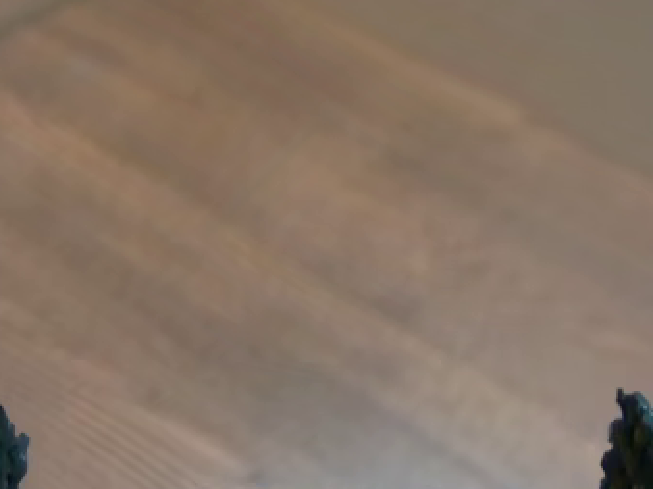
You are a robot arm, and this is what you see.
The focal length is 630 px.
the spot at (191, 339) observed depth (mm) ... 474
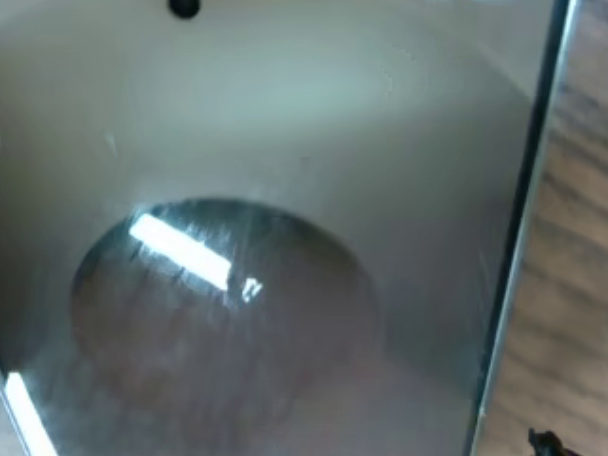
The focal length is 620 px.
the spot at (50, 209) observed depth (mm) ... 83
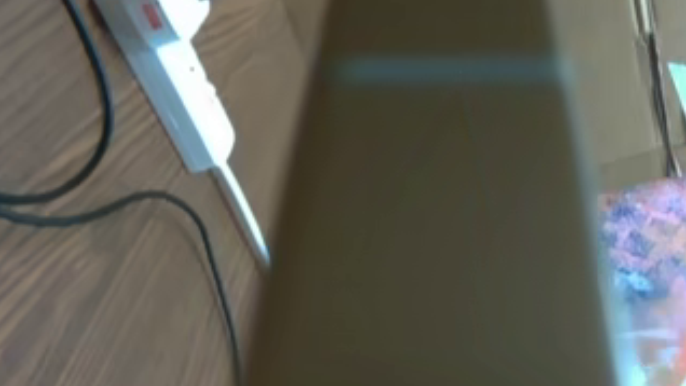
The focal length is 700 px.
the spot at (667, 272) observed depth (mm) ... 1058
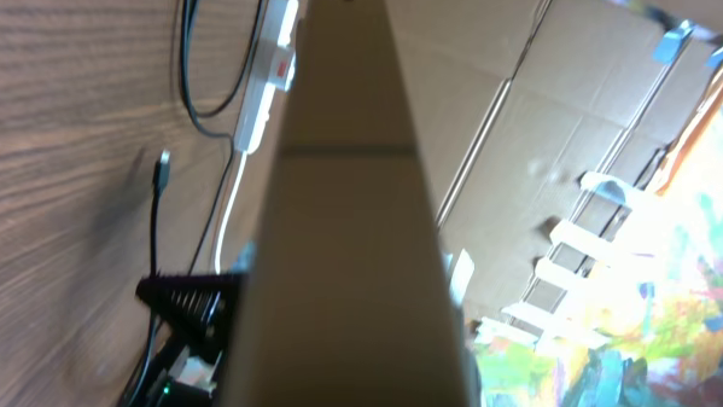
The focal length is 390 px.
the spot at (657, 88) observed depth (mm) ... 894
